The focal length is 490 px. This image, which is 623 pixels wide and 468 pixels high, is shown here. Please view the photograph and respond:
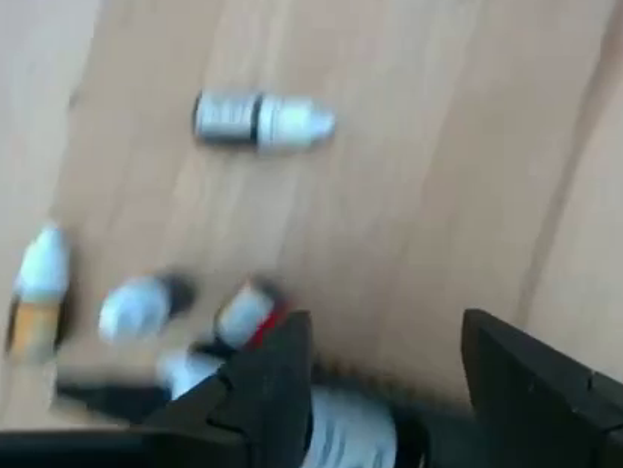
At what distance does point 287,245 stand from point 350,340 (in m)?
0.043

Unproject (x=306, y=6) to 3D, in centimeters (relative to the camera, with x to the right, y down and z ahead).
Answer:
(-0.1, -8.1, 17.5)

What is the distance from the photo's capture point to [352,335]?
182mm

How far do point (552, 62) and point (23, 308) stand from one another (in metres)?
0.208

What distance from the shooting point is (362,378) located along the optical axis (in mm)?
182

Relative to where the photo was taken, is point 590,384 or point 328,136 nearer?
point 590,384

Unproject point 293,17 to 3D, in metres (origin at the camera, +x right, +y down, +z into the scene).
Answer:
(-0.006, -0.077, 0.176)

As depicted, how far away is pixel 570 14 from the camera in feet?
0.544

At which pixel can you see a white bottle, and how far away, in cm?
[350, 441], 14.1 cm

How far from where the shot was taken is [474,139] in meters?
0.172

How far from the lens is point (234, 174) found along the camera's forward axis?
0.182m

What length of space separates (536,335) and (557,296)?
1.6cm

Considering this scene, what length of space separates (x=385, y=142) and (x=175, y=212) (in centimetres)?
8.2

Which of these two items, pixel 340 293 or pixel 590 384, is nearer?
pixel 590 384

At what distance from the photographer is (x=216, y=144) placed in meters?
0.175

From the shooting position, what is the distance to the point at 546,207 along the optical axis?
171mm

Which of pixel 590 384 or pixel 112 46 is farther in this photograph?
pixel 112 46

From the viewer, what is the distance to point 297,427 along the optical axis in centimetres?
8.7
